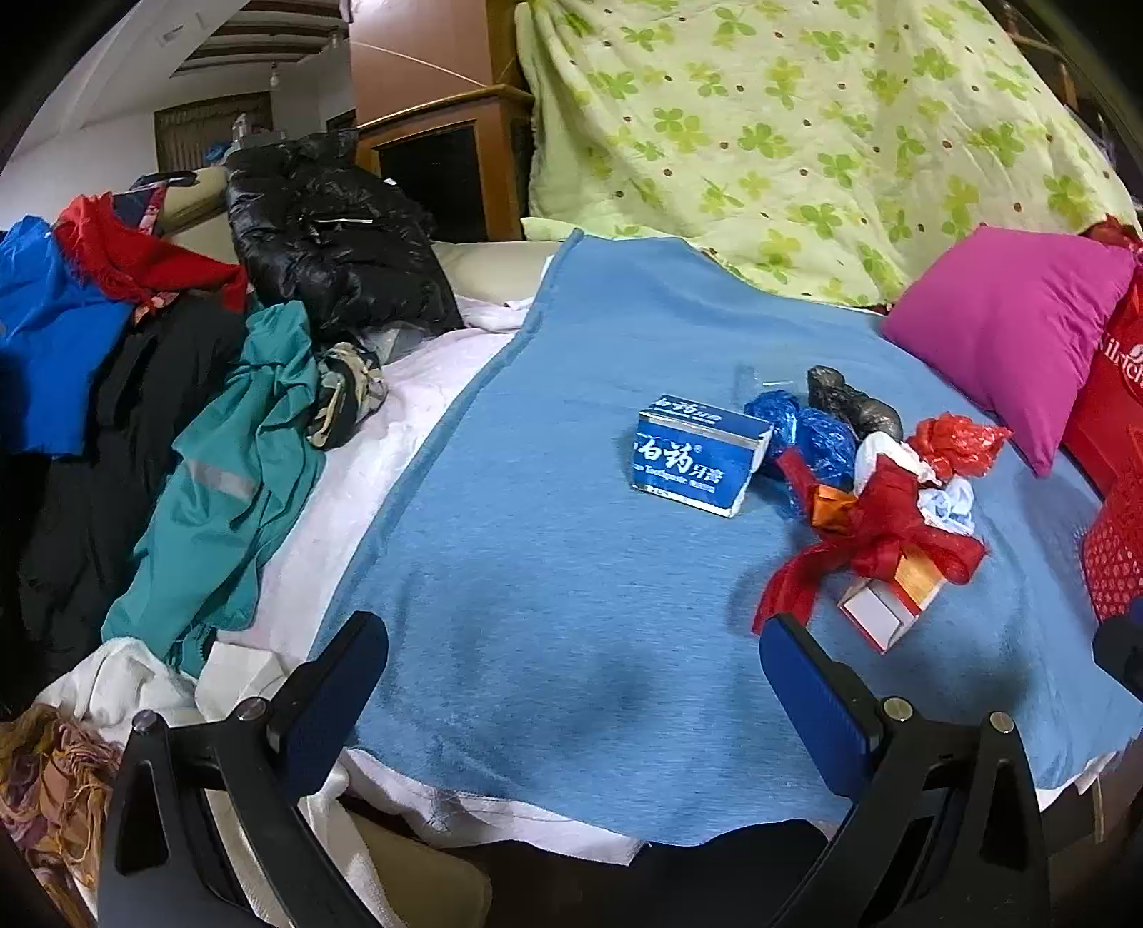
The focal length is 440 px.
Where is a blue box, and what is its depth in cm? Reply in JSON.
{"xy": [696, 465], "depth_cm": 29.4}
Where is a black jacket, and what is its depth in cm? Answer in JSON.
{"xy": [335, 243], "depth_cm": 48.4}
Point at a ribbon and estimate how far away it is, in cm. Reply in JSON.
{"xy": [879, 543], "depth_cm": 18.1}
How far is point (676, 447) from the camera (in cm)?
30.1
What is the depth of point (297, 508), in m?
0.347
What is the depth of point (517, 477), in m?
0.348
